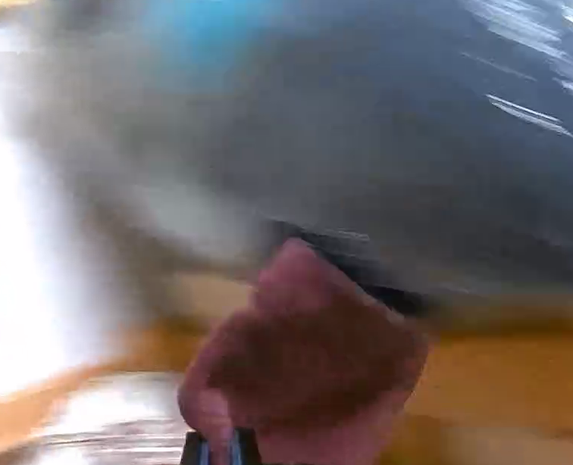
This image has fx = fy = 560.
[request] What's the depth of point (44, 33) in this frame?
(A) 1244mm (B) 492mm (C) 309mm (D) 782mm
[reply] (B)
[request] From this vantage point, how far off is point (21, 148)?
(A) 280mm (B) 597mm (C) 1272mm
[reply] (B)
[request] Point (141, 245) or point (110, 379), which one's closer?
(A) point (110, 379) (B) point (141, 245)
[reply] (A)
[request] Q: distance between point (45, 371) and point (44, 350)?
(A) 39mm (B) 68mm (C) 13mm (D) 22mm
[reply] (B)
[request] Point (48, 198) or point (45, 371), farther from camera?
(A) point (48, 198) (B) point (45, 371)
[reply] (A)
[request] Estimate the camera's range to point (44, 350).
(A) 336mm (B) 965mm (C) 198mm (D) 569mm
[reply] (D)
